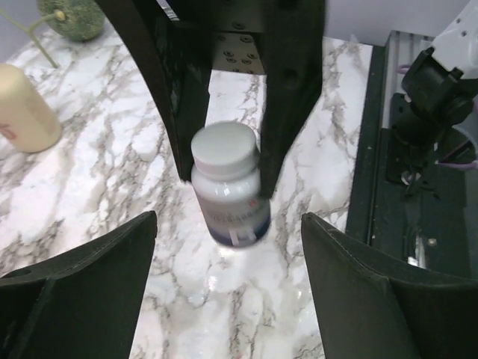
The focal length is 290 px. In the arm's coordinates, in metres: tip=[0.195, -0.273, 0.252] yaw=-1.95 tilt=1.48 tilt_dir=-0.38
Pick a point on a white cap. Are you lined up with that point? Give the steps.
White cap: at (222, 146)
Spot straight below the gripper: (241, 312)
Gap right in the image ≈ -0.004 m
Gap up in the image ≈ 0.048 m
Image right, in the arm's axes = (cos(yaw), sin(yaw)) = (cos(-1.95), sin(-1.95)) = (-0.370, -0.929)
Image up, in the arm's axes = (-sin(yaw), cos(yaw)) = (0.929, -0.370)
Move = gap right × image right + gap up × image up = -0.004 × (-0.370, -0.929) + 0.048 × (0.929, -0.370) = (0.046, -0.014) m
Target = tip + move = (0.195, -0.273) + (0.046, -0.014) = (0.241, -0.287) m
Length of the move = √(0.046² + (-0.014)²) = 0.048 m
Lined up (within 0.02 m)? 0.048 ≥ 0.02, so no
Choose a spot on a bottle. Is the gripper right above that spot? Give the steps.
Bottle: at (225, 175)
Spot straight below the gripper: (241, 312)
Gap right in the image ≈ -0.002 m
Gap up in the image ≈ 0.030 m
Image right, in the arm's axes = (cos(yaw), sin(yaw)) = (cos(-1.95), sin(-1.95)) = (-0.370, -0.929)
Image up, in the arm's axes = (-sin(yaw), cos(yaw)) = (0.929, -0.370)
Move = gap right × image right + gap up × image up = -0.002 × (-0.370, -0.929) + 0.030 × (0.929, -0.370) = (0.029, -0.009) m
Target = tip + move = (0.195, -0.273) + (0.029, -0.009) = (0.224, -0.282) m
Length of the move = √(0.029² + (-0.009)²) = 0.030 m
Lined up (within 0.02 m)? 0.030 ≥ 0.02, so no
